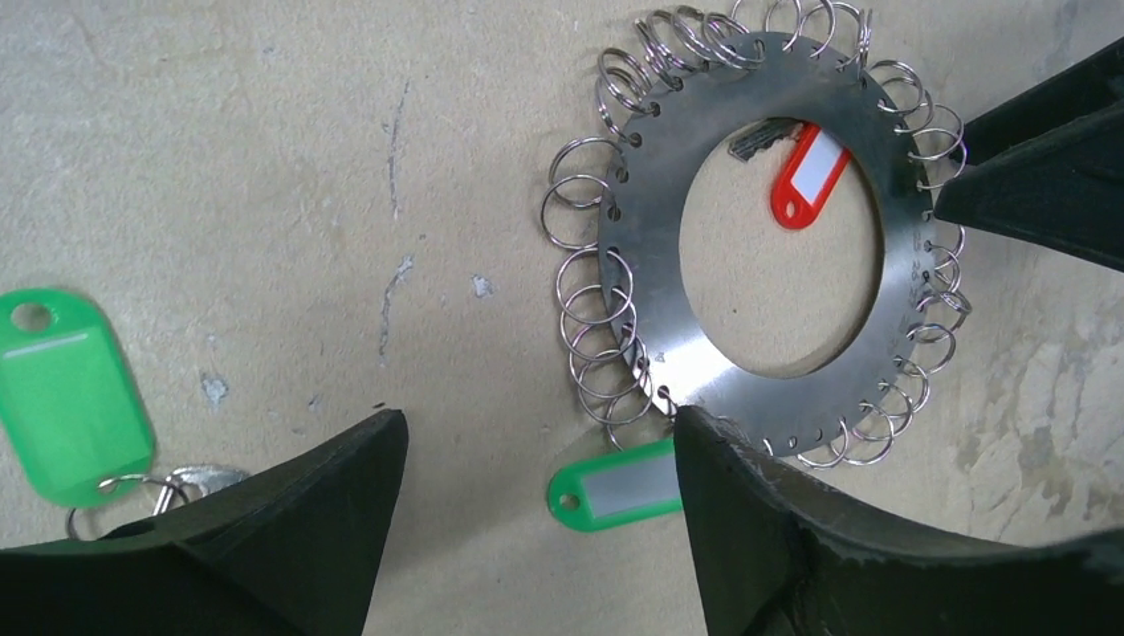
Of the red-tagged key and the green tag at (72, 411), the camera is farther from the red-tagged key.
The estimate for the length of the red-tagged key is 3.6 cm.
